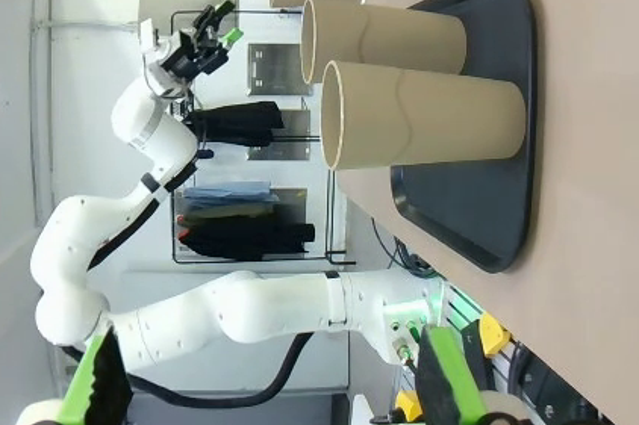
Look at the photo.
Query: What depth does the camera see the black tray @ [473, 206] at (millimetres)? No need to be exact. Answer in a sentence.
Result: The black tray @ [473, 206] is at a depth of 507 mm.
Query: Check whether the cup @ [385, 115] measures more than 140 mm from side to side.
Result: No.
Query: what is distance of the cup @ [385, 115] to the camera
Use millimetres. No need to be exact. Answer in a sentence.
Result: The cup @ [385, 115] has a depth from the camera of 388 mm.
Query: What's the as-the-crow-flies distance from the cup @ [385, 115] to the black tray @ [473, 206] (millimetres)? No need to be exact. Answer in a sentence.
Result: The segment joining the cup @ [385, 115] and the black tray @ [473, 206] has a length of 180 mm.
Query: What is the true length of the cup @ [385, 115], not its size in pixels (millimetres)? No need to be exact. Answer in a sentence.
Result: Based on the photo, the length of the cup @ [385, 115] is estimated at 172 mm.
